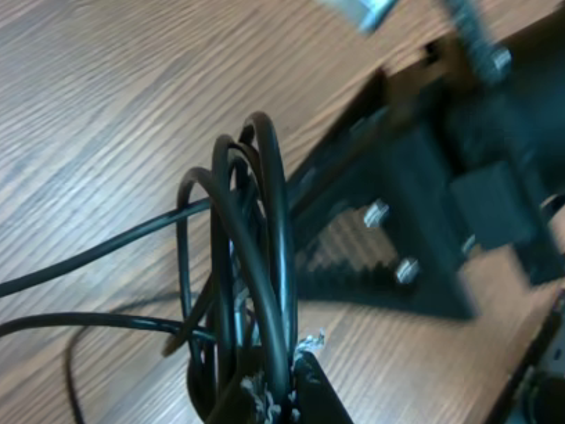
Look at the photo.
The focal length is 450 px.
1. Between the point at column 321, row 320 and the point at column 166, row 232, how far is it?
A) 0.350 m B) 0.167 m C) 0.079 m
B)
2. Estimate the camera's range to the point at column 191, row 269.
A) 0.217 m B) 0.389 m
B)
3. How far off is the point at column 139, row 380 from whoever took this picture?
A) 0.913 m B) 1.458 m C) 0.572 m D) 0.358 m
D)
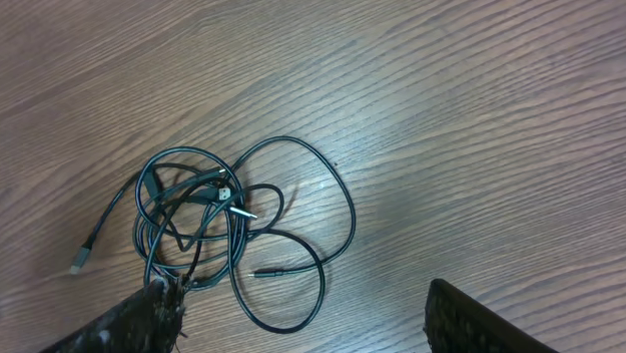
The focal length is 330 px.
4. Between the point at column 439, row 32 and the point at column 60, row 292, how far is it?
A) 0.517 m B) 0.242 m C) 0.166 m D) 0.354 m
A)
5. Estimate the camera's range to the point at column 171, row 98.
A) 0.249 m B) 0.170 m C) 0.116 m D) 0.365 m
D)
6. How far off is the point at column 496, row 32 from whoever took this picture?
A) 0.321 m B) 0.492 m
A)
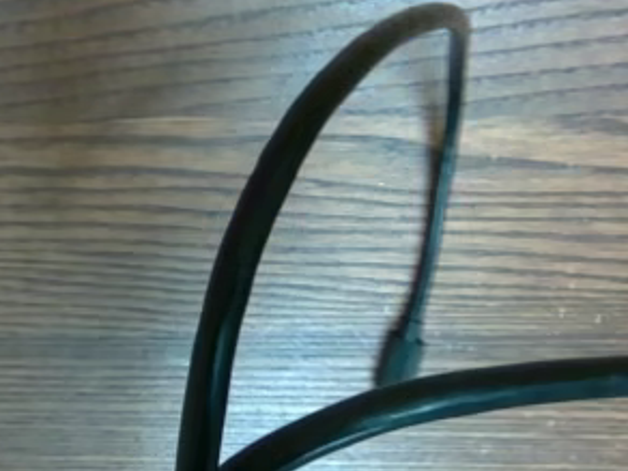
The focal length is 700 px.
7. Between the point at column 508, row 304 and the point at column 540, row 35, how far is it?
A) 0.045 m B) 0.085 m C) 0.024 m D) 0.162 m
B)
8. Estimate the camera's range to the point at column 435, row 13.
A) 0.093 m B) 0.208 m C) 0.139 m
B)
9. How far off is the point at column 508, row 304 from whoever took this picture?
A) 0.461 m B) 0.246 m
B)
